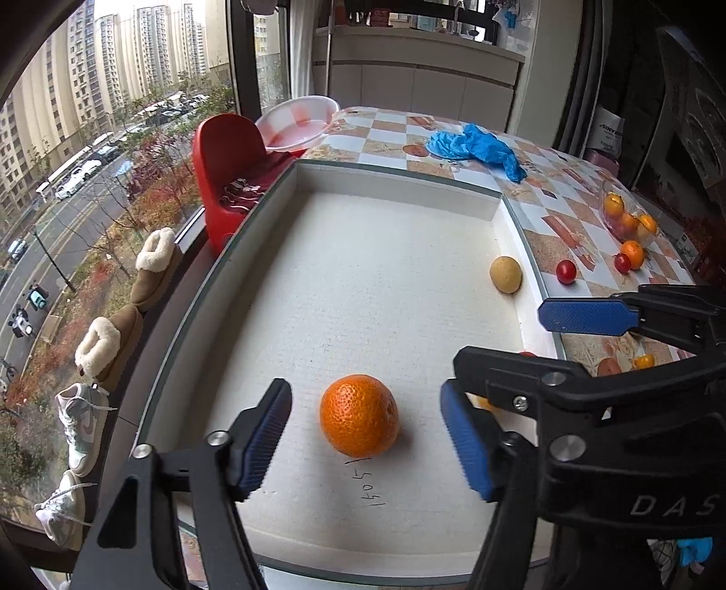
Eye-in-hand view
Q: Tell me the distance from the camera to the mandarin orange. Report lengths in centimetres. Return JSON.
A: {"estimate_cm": 10.1}
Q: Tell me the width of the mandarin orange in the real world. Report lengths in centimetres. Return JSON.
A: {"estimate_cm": 3.2}
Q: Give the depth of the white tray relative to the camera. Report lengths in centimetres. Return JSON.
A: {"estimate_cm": 24.3}
